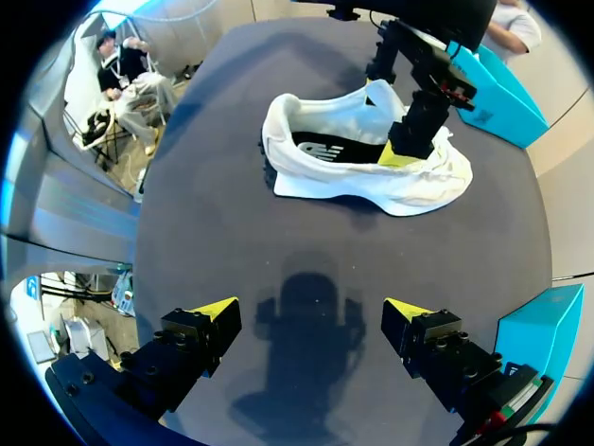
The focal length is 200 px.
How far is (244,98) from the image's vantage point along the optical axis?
0.32 m

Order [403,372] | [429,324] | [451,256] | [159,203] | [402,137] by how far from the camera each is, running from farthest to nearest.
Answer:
[159,203] > [451,256] > [403,372] > [402,137] > [429,324]

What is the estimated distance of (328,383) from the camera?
19.4 cm

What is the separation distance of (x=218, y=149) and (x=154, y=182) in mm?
140

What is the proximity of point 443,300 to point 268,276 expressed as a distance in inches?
9.58

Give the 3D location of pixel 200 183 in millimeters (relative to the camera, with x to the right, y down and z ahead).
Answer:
(-148, -61, 277)

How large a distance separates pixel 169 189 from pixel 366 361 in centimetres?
38.9

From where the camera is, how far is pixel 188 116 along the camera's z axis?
32.3 cm

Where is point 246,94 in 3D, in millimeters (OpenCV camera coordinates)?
(-103, -251, 322)

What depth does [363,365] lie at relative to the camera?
0.647 ft

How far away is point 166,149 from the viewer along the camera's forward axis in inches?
12.05

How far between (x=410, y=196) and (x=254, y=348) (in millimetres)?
268

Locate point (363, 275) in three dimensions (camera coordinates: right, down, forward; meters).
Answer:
(0.081, 0.063, 0.227)

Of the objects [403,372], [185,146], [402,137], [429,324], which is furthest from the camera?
[185,146]

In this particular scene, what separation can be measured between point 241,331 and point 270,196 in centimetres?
18.2

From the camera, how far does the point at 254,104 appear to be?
0.31 meters

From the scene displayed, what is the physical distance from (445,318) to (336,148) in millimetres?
213

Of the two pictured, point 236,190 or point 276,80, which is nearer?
point 236,190

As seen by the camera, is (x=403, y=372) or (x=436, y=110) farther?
(x=403, y=372)

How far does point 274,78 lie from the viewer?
1.081ft

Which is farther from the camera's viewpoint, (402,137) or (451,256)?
(451,256)

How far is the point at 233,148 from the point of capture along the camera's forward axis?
0.944 feet

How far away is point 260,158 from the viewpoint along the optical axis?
27.8cm
